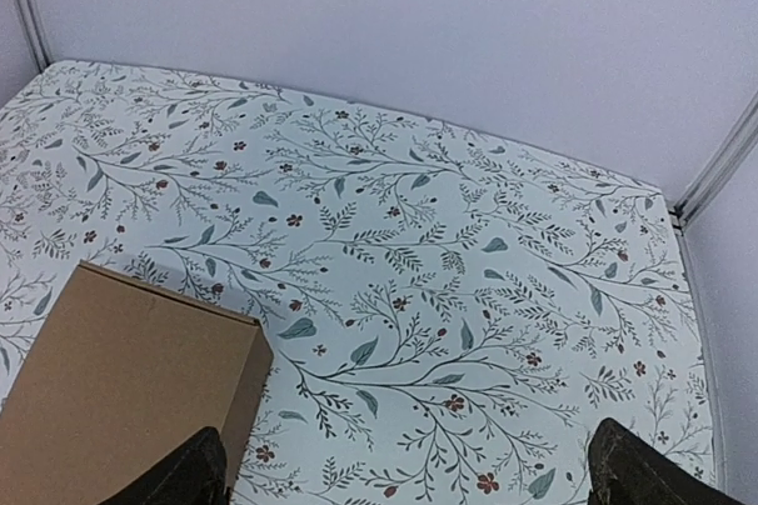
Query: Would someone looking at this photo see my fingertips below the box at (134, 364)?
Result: Yes.
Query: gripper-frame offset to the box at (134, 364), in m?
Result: 0.194 m left, 0.107 m down, 0.133 m forward.
